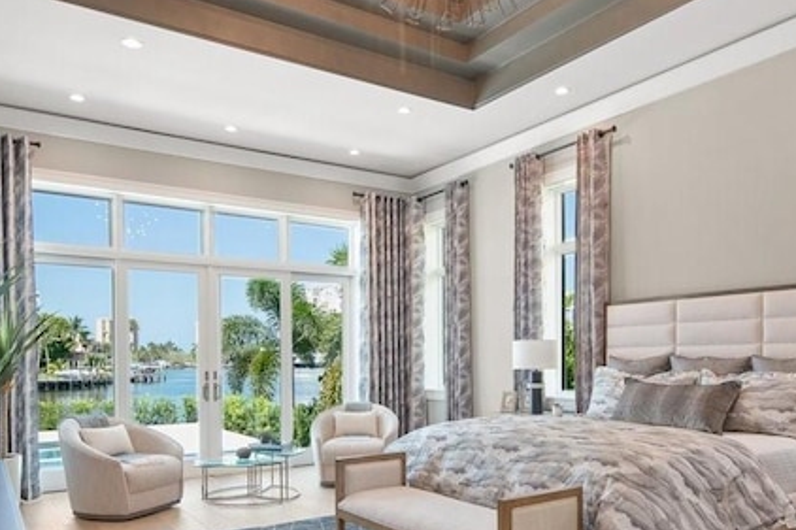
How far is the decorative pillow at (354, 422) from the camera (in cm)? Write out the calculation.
Edge pixels: (335, 422), (378, 424)
Actual span ≈ 38.9 cm
Span in pixels = √((378 - 335)² + (424 - 422)²) = 43 px
Focal length ≈ 730 px
Depth = focal length · actual span / span in pixels = 730 · 38.9 / 43 = 660.4 cm
